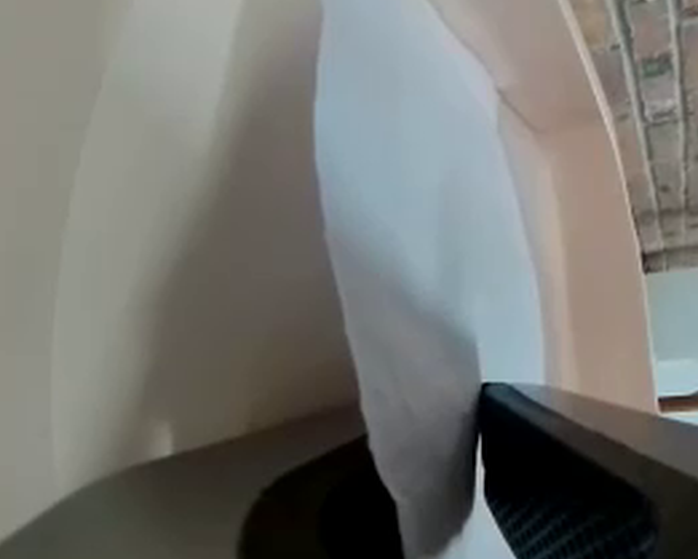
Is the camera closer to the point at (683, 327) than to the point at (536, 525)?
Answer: no
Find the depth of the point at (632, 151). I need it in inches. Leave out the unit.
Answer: 19.4
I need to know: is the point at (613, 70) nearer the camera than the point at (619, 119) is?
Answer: yes
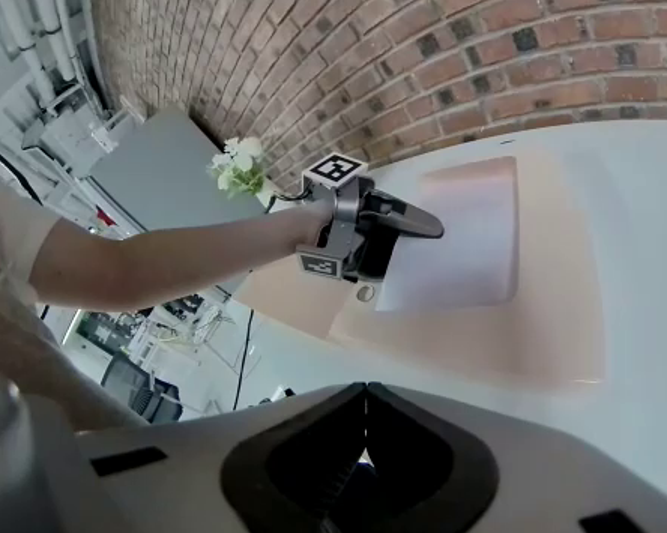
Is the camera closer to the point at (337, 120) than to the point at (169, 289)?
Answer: no
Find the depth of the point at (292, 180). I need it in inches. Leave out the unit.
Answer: 40.8
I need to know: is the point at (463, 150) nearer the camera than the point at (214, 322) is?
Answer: yes
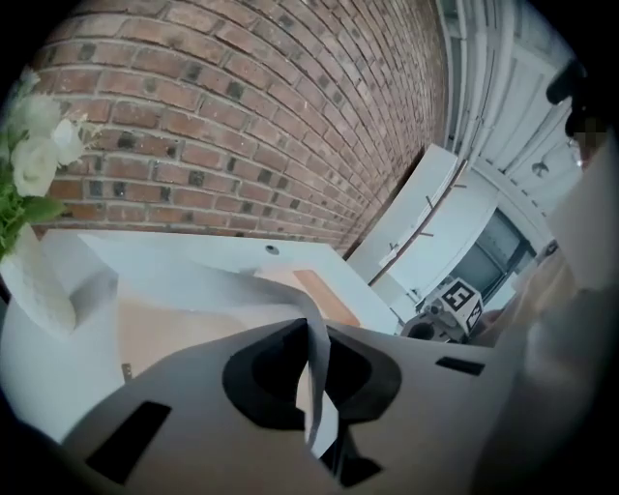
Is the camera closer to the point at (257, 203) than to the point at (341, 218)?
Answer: yes
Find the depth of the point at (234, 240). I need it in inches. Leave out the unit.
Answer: 19.0
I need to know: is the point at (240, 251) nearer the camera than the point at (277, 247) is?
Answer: yes
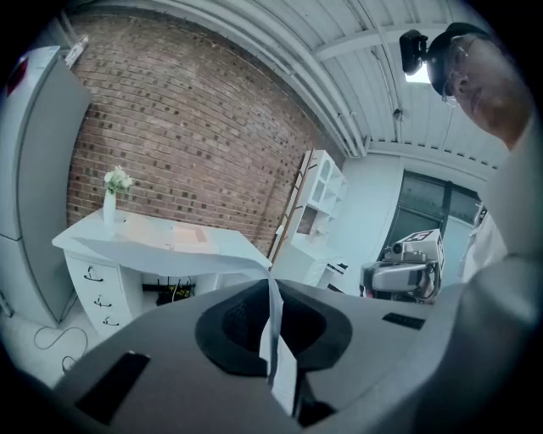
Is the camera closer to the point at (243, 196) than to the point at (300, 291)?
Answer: no
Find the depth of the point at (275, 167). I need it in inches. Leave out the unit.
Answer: 54.4
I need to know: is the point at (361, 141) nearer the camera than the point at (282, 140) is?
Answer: no
